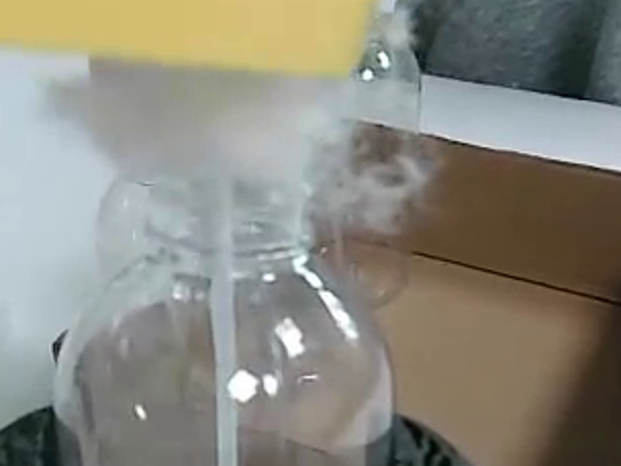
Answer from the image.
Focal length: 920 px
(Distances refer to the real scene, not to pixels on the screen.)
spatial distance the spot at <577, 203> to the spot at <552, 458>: 3.9 in
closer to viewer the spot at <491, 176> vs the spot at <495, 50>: The spot at <491, 176>
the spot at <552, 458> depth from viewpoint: 11.7 in
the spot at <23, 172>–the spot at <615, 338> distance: 10.9 in
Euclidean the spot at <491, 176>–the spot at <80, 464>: 10.4 in
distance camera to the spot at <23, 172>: 17.4 in
